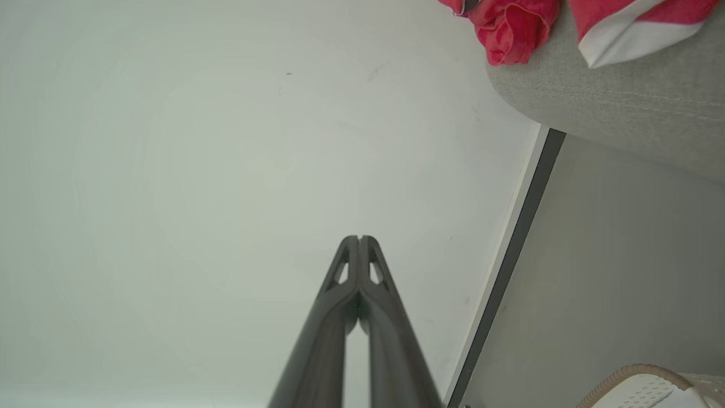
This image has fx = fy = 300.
Please determine how far apart pixel (84, 91) and the couch located at (638, 105) are.
The distance separating pixel (84, 91) and the couch located at (638, 105) is roughly 32.2 inches.
does pixel (292, 293) exceed 40 inches in distance from the camera
no
Distance from camera to the couch located at (638, 105): does it exceed 20 inches?
no
Guess how far pixel (512, 285) is from the lens.
From where the picture was taken, pixel (512, 285) is about 31.2 inches away.
Pixel (198, 324) is how far from the camera?
The depth of pixel (198, 324) is 30.9 inches.
